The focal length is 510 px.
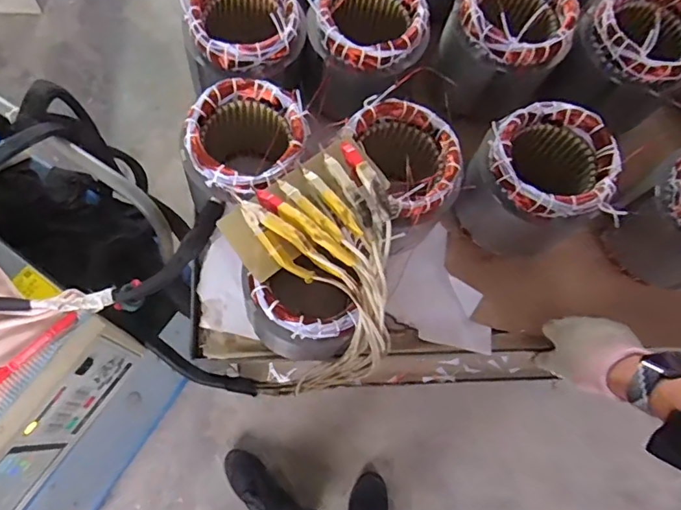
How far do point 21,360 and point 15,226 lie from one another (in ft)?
1.059

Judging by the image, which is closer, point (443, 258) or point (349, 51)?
point (349, 51)

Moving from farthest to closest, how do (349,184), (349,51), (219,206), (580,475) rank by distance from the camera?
(580,475) > (349,51) > (219,206) > (349,184)

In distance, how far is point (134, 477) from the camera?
1.301 metres

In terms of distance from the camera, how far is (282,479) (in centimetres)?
141.9

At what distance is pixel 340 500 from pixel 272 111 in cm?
119.1

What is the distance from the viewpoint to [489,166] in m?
0.640

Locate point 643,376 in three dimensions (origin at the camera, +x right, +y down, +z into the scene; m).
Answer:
(0.302, 0.125, 0.559)

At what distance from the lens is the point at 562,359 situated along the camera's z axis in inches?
25.93

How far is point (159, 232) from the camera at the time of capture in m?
0.718

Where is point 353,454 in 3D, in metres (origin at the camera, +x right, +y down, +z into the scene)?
(0.032, 0.575, 1.479)

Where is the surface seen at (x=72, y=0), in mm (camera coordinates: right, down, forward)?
(-1019, -963, 1868)

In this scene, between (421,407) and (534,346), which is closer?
(534,346)

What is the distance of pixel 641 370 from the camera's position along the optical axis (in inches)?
22.14

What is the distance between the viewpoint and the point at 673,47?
0.792m

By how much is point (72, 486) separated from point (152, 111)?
50.65 inches

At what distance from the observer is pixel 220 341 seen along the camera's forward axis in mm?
666

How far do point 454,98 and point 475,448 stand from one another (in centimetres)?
117.9

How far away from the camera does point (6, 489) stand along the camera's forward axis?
675 mm

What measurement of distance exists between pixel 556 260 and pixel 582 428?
3.257ft

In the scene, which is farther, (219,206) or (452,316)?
(452,316)

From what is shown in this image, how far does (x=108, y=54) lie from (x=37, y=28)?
274 millimetres

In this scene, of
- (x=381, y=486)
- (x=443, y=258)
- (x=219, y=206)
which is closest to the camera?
(x=219, y=206)
